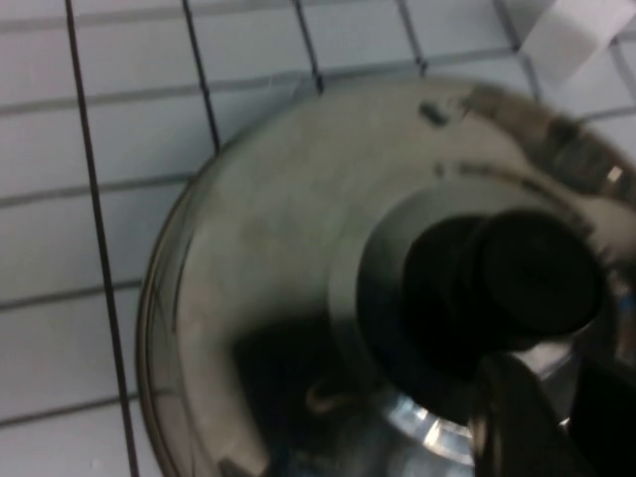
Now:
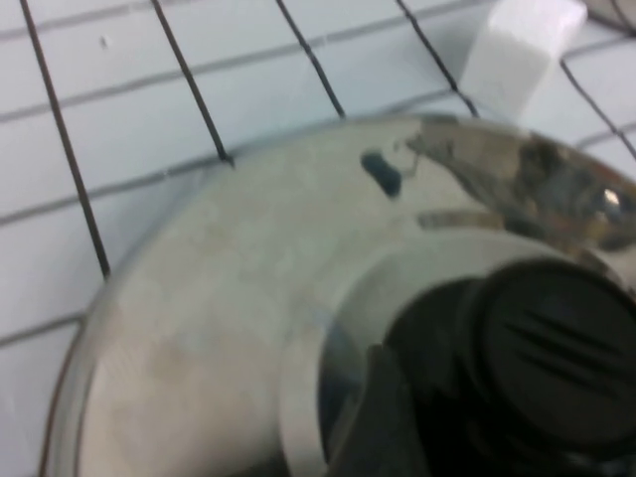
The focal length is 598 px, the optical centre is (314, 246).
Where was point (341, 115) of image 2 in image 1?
[416, 55]
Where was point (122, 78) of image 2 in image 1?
out of view
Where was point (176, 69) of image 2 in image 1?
out of view
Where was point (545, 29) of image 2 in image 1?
[602, 15]
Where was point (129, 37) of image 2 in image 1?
out of view
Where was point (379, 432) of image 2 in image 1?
on the gripper
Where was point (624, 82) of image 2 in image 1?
out of view
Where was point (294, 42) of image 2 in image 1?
out of view
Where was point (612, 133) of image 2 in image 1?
out of view
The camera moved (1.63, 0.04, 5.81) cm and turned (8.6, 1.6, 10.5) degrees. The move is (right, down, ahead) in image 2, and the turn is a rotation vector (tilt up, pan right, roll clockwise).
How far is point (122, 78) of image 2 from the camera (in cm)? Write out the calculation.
Match in image 1: out of view, so can't triangulate
Estimated depth ≈ 26.4 cm
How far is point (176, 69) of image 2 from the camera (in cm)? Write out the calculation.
Match in image 1: out of view, so can't triangulate
Estimated depth ≈ 27.0 cm
